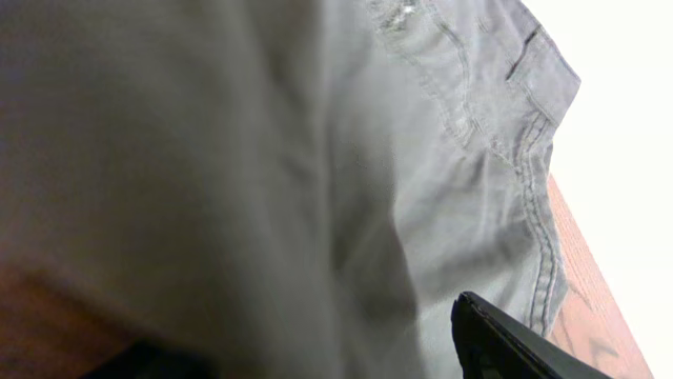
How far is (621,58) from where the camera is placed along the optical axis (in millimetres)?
221

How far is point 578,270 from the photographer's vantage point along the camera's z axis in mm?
336

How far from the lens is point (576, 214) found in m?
0.33

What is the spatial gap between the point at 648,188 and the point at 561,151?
74 mm

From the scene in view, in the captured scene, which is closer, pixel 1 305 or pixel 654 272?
pixel 1 305

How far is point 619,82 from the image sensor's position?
23.2cm

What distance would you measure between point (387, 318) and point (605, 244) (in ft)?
1.05

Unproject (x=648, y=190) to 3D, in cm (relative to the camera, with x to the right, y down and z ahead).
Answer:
(25.6, 0.0, 28.0)

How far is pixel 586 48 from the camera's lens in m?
0.23

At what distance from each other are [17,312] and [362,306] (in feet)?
0.35

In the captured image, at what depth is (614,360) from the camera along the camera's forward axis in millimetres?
387

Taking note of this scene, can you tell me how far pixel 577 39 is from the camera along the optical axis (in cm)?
22.4

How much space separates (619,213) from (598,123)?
10.6 cm

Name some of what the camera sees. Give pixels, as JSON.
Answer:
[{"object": "grey fabric", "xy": [317, 158]}]

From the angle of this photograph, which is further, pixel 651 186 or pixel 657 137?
pixel 651 186

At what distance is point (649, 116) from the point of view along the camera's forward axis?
0.786ft

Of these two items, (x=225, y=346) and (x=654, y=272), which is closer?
(x=225, y=346)

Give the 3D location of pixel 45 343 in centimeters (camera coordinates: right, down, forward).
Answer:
(-6.3, 3.3, 7.2)
